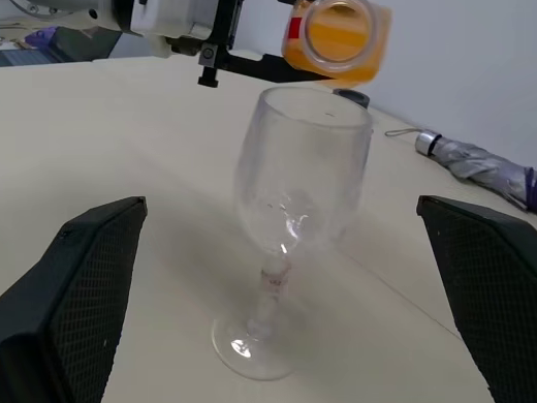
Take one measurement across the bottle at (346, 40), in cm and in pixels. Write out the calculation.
Actual span ≈ 5.3 cm
Endpoints: (289, 25), (384, 51)
Span in pixels = √((384 - 289)² + (51 - 25)²) = 98 px
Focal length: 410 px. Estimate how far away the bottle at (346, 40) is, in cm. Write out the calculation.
Distance from the camera = focal length · actual span / span in pixels = 410 · 5.3 / 98 = 22.2 cm
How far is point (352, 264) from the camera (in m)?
0.37
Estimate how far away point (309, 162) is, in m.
0.20
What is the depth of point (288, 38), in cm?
22.5
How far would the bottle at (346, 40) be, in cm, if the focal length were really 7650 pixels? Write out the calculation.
Distance from the camera = focal length · actual span / span in pixels = 7650 · 5.3 / 98 = 413.7 cm
